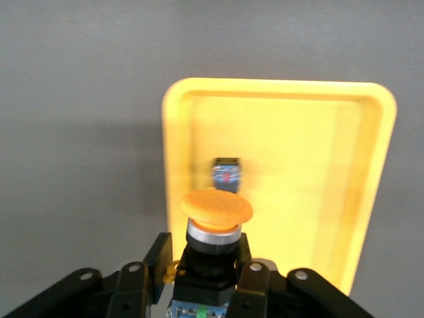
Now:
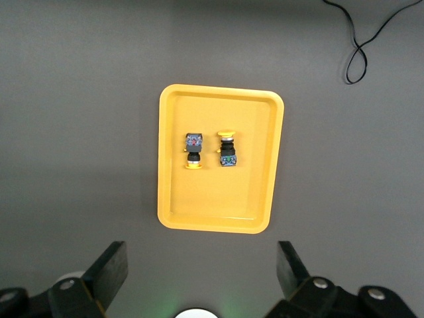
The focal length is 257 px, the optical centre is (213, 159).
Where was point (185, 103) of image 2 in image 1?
[209, 109]
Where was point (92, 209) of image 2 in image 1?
[82, 263]
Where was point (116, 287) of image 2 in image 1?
on the gripper
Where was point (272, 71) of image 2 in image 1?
[373, 42]
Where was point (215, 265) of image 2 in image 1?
out of view
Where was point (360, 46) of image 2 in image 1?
out of view
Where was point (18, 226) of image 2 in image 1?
out of view
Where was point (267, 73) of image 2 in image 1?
[363, 47]
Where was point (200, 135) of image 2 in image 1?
[237, 164]
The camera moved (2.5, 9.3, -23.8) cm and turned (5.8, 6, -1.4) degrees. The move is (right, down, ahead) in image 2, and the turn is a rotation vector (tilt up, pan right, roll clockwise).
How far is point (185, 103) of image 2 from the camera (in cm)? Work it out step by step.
Match in image 1: (209, 109)
Lens distortion: small
Without the rotation = (209, 109) rotated by (-5.8, -6, 1.4) degrees = (183, 135)
Shift in y = 135 - 103 = 32 px
Pixels from centre = 135 - 159 = -24 px
Depth = (focal length × move down - pixels from centre × move ahead) / shift = (257 × 9.3 - (-24) × (-23.8)) / 32 = (2390.1 - 571.2) / 32 = 1818.9 / 32 = 56.8 cm
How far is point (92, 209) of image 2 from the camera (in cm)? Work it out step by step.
Match in image 1: (82, 263)
Lens distortion: small
Without the rotation = (82, 263) rotated by (-5.8, -6, 1.4) degrees = (35, 299)
Shift in y = 299 - 209 = 90 px
Pixels from centre = 299 - 159 = 140 px
Depth = (focal length × move down - pixels from centre × move ahead) / shift = (257 × 9.3 - 140 × (-23.8)) / 90 = (2390.1 - (-3332)) / 90 = 5722.1 / 90 = 63.6 cm
